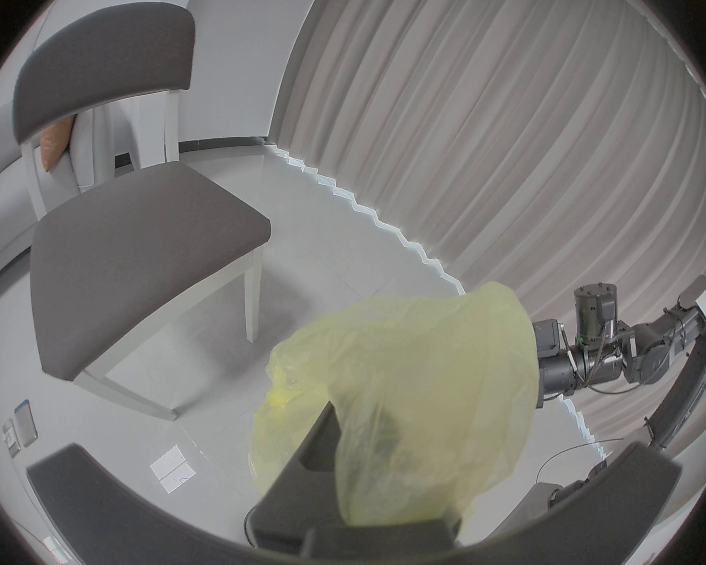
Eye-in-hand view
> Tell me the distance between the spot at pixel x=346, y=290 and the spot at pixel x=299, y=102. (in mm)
approx. 1631 millimetres
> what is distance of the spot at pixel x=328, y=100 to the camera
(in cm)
approx. 118.0 centimetres
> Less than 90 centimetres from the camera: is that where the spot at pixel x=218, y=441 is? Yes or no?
yes
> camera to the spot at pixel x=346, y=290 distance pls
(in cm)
approx. 90.2 centimetres
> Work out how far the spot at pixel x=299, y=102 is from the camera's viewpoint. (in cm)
approx. 132.2 centimetres
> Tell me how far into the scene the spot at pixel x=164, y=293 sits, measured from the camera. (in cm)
approx. 17.8 centimetres
